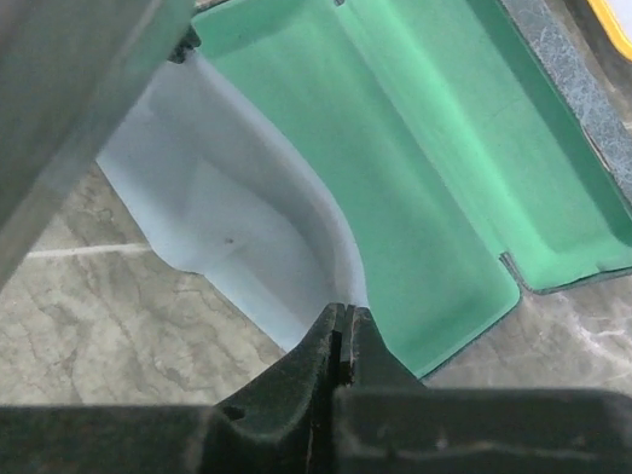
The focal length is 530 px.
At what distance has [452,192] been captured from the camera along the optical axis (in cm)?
20.4

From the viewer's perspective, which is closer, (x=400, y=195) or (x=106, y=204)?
(x=106, y=204)

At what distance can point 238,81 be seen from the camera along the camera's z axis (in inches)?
8.40

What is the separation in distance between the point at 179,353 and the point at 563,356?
0.16 m

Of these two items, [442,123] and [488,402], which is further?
[442,123]

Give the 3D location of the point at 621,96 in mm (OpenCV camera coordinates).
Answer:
(159, -73, 259)

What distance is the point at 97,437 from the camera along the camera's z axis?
1.31 inches

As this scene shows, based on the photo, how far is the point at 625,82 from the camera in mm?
261

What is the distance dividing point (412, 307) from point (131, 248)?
107 mm

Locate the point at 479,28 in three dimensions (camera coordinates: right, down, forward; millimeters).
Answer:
(57, -72, 178)

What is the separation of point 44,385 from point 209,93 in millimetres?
110

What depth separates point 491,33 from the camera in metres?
0.17

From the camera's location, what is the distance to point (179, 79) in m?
0.18

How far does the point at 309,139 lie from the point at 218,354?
9.1 centimetres

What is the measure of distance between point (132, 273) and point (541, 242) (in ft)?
0.50

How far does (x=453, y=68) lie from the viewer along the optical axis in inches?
7.79

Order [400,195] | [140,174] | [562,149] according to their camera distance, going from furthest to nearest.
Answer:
1. [400,195]
2. [140,174]
3. [562,149]

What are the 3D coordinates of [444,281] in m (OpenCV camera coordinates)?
(0.052, 0.018, 0.209)

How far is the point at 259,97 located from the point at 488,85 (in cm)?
8.9

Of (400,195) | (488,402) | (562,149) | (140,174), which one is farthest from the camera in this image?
(400,195)

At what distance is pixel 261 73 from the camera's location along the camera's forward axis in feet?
0.71

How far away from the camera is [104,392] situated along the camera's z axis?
0.594ft

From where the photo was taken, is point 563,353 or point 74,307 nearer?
point 74,307
